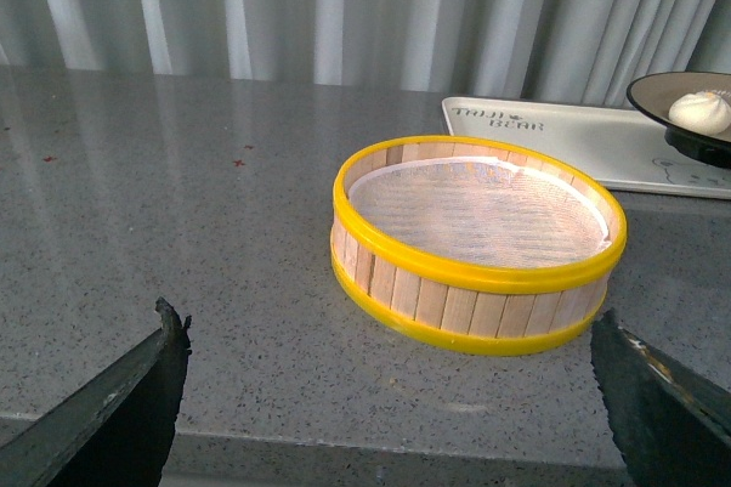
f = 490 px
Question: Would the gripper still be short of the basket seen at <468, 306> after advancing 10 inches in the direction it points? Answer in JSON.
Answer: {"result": false}

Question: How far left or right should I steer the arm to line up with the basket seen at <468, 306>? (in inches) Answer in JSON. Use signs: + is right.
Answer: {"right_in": 2.7}

